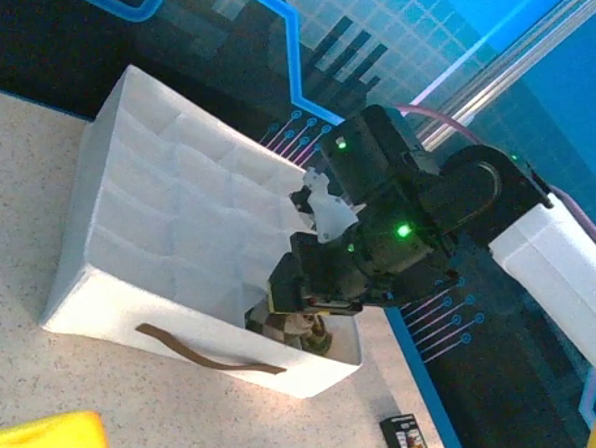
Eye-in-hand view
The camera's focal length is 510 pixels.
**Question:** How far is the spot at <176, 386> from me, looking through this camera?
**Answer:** about 52.9 centimetres

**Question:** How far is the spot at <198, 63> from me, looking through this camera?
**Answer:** about 70.3 centimetres

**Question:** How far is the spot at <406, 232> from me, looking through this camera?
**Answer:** about 37.5 centimetres

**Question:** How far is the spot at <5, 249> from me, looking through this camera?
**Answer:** about 50.3 centimetres

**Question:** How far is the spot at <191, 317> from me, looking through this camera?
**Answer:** about 46.8 centimetres

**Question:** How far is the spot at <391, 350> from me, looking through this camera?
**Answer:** about 83.8 centimetres

